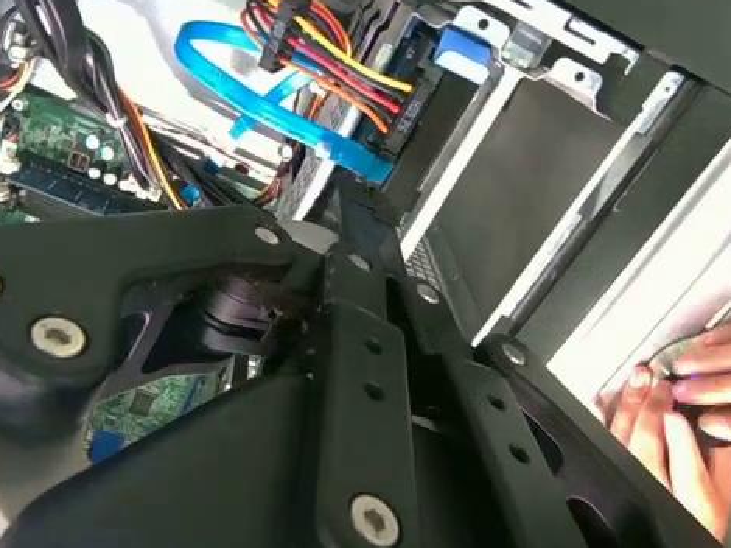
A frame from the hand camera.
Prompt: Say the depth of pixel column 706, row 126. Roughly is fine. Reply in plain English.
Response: The range from the camera to pixel column 706, row 126 is 19 cm.

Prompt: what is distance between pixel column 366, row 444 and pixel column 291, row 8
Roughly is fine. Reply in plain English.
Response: distance from pixel column 366, row 444 to pixel column 291, row 8 is roughly 16 cm

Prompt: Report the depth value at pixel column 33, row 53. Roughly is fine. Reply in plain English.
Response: The scene depth at pixel column 33, row 53 is 28 cm.

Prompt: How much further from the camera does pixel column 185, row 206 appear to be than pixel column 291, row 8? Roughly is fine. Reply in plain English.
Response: The additional distance from the camera to pixel column 185, row 206, beyond pixel column 291, row 8, is 12 cm.

